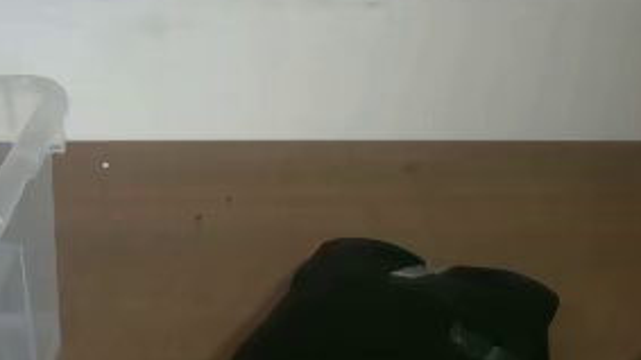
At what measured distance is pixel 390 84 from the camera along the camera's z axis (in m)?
0.63

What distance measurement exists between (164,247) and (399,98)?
259 millimetres

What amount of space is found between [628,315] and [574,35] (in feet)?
0.89

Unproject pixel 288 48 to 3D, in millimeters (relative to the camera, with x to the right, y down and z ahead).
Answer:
(-28, -106, 606)

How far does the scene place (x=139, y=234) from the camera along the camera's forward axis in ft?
1.59

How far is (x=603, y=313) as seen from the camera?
0.44 metres

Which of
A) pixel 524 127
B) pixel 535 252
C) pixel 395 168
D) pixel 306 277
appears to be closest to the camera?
pixel 306 277

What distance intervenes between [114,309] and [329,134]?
28.8cm

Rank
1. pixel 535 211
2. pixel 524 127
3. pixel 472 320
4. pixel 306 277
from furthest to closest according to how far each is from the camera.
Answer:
1. pixel 524 127
2. pixel 535 211
3. pixel 306 277
4. pixel 472 320

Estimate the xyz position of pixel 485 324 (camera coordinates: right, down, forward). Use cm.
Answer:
(7.1, 6.4, 33.3)

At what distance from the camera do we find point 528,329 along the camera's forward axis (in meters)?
0.35

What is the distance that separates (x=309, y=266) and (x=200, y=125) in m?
0.27

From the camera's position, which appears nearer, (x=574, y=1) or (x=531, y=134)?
(x=574, y=1)

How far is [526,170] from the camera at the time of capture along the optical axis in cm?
60.9

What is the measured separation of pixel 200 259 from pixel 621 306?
24.9 centimetres

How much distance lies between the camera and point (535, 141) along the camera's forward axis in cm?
66.3

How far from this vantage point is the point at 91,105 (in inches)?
24.00

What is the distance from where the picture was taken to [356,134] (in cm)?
64.6

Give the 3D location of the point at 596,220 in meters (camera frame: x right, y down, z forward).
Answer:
(0.188, 0.029, 0.540)

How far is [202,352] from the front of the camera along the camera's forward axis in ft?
1.25

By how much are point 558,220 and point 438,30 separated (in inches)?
7.12
